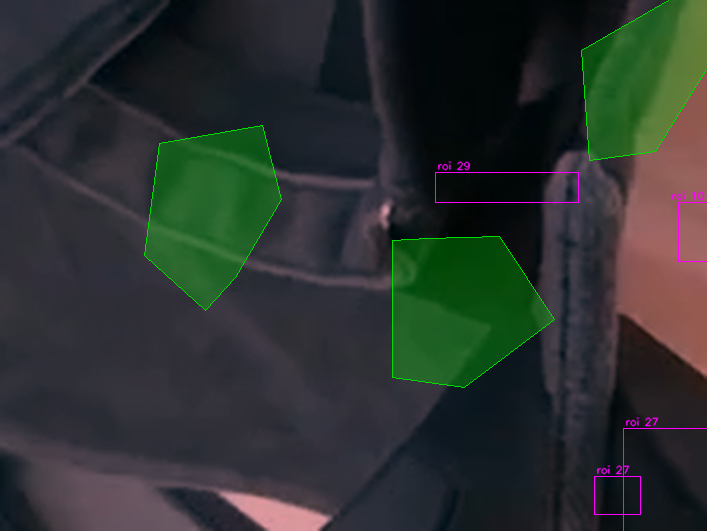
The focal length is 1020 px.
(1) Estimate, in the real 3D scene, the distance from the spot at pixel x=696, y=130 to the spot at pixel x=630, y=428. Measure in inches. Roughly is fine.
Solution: The real-world distance between the spot at pixel x=696, y=130 and the spot at pixel x=630, y=428 is approximately 4 in.
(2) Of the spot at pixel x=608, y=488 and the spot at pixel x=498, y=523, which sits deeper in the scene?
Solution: As for the spot at pixel x=608, y=488 and the spot at pixel x=498, y=523, the farther away is the spot at pixel x=608, y=488.
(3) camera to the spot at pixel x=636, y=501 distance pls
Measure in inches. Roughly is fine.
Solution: The distance between the lens and the spot at pixel x=636, y=501 is 3 in.
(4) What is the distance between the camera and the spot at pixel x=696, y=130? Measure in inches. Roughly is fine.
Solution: In camera coordinates, the spot at pixel x=696, y=130 has a depth of 7 in.
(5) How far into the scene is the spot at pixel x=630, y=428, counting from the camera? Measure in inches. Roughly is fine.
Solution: From where the picture was taken, the spot at pixel x=630, y=428 is about 3 in away.
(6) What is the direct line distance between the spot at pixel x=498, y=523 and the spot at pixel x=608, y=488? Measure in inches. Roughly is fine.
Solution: Measured point to point, the spot at pixel x=498, y=523 and the spot at pixel x=608, y=488 are 1 in apart.
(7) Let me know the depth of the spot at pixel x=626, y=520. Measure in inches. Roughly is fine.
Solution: Measured from the camera, the spot at pixel x=626, y=520 is 3 in away.
